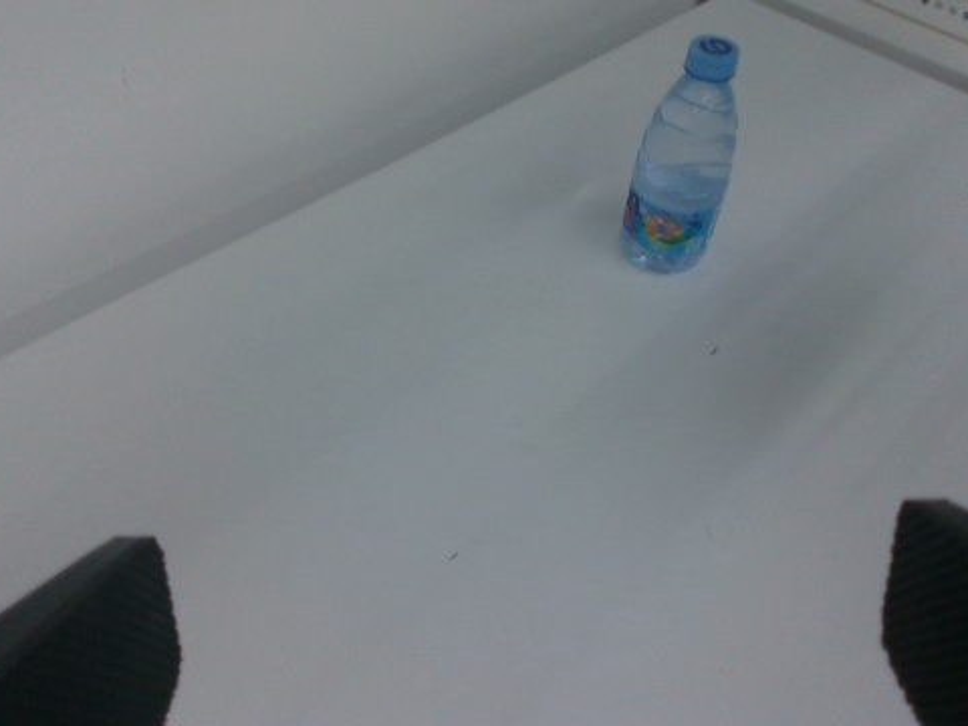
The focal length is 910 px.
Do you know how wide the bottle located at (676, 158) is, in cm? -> Close to 6.1 centimeters.
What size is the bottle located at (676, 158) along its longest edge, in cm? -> I make the bottle located at (676, 158) about 16.8 centimeters.
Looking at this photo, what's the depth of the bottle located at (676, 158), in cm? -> I'd say 59.1 centimeters.
